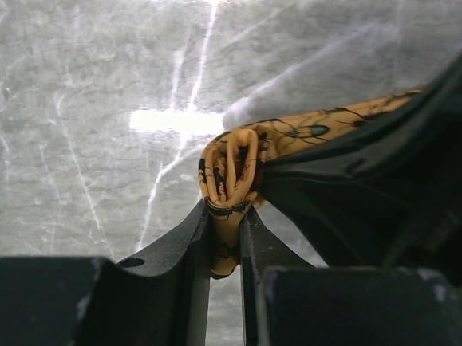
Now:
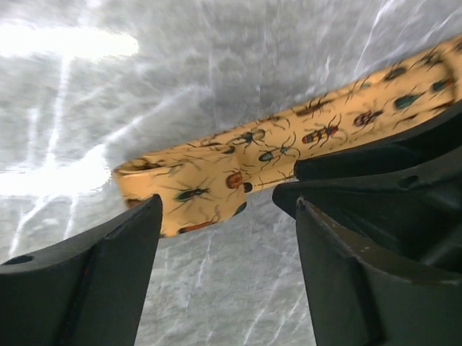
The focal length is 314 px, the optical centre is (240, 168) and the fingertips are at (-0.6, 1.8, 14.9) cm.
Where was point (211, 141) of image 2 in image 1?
[382, 109]
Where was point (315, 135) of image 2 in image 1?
out of view
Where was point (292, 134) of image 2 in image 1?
out of view
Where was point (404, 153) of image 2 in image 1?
out of view
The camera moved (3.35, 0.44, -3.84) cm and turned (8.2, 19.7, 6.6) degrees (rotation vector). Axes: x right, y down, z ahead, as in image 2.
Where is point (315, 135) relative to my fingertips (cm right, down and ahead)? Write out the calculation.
Match in image 1: out of view, so can't triangulate
Depth by eye ≈ 23.3 cm
Right of the camera = (x − centre x) × depth / focal length = (315 − 240) × 23.3 / 314 = 5.6 cm
Down from the camera = (y − centre y) × depth / focal length = (135 − 168) × 23.3 / 314 = -2.4 cm
From the fingertips = (right, down, depth) − fingertips = (5.6, -2.4, 23.3) − (-0.6, 1.8, 14.9) = (6.2, -4.2, 8.4) cm
Between the fingers? no
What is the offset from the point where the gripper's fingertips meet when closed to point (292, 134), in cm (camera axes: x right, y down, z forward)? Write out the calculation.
Match in image 1: out of view, so can't triangulate
Depth by eye ≈ 22.8 cm
Right of the camera = (x − centre x) × depth / focal length = (292 − 240) × 22.8 / 314 = 3.8 cm
Down from the camera = (y − centre y) × depth / focal length = (134 − 168) × 22.8 / 314 = -2.5 cm
From the fingertips = (right, down, depth) − fingertips = (3.8, -2.5, 22.8) − (-0.6, 1.8, 14.9) = (4.4, -4.3, 7.9) cm
Between the fingers? no
